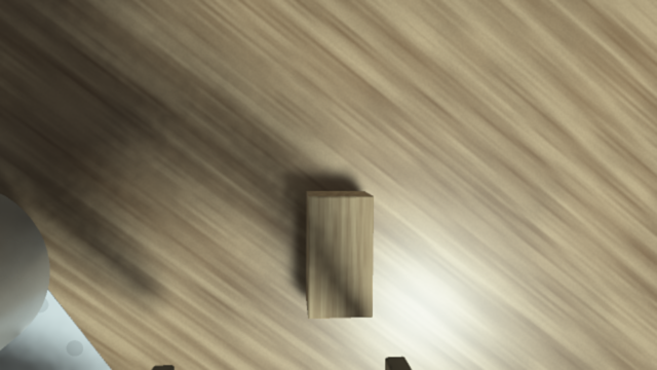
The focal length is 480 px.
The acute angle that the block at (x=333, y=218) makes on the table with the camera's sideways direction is 90°.
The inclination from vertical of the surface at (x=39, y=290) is 3°.
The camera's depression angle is 84°.
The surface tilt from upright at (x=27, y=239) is 3°.
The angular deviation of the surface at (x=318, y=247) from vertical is 90°.
